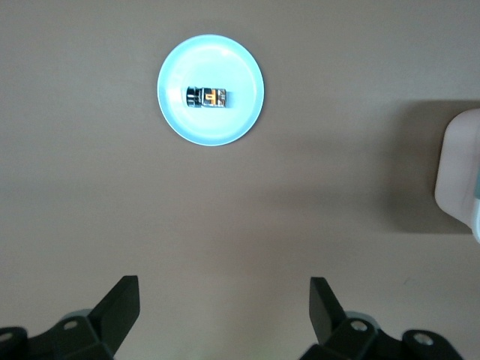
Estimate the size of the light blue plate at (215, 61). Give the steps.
Real size ≈ 18.7 cm
Edge pixels: (210, 34), (210, 145)
Size in pixels = 145 − 34 = 111 px
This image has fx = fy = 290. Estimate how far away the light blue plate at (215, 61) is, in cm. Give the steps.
Depth = focal length × real size / size in pixels = 290 × 18.7 / 111 = 48.9 cm
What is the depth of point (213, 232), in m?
0.582
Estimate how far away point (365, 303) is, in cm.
62.0
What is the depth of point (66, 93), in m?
0.521
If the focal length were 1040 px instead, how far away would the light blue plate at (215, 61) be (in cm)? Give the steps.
Depth = focal length × real size / size in pixels = 1040 × 18.7 / 111 = 175.2 cm
